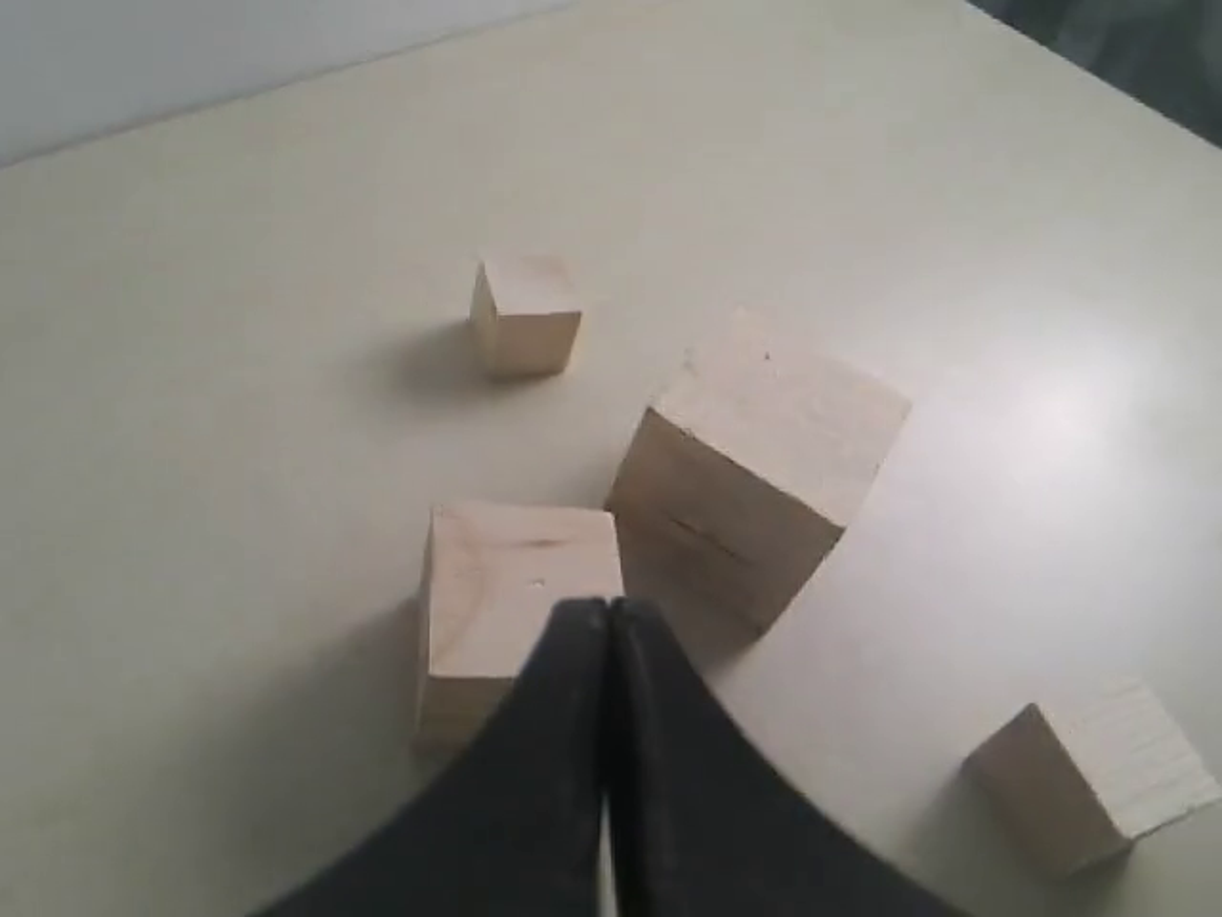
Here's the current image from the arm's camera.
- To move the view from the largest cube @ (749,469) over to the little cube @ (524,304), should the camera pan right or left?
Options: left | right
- left
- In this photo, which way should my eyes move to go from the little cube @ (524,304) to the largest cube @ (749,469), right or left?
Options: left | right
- right
